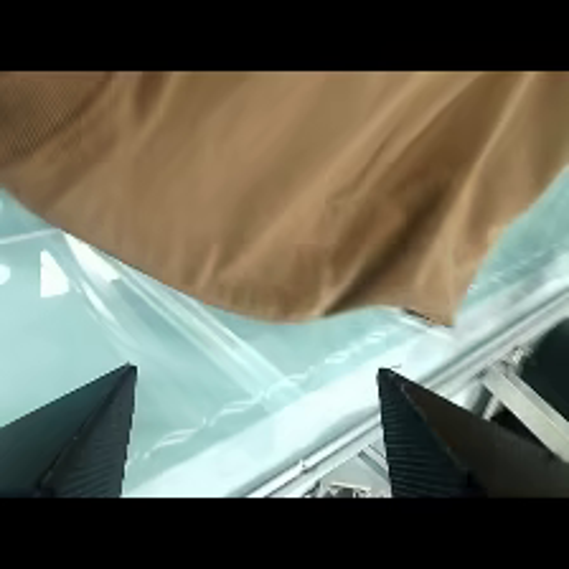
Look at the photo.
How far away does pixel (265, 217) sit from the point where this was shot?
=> Its depth is about 23.5 cm.
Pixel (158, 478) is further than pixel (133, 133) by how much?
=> I'd say 9.7 cm.
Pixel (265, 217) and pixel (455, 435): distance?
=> roughly 15.7 cm
